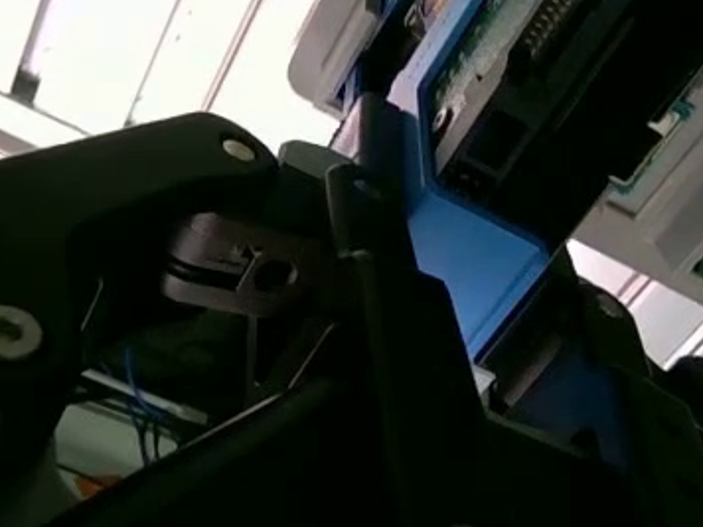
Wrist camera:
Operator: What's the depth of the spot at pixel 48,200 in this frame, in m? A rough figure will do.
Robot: Roughly 0.09 metres.
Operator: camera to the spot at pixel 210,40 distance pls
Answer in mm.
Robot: Roughly 264 millimetres.
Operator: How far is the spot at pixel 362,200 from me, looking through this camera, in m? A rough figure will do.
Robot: Roughly 0.11 metres.
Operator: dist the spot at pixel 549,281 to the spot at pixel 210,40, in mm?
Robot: Roughly 175 millimetres.
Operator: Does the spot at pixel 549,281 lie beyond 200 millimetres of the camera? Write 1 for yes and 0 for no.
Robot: 0
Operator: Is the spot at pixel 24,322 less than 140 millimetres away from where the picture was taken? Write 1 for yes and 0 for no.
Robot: 1
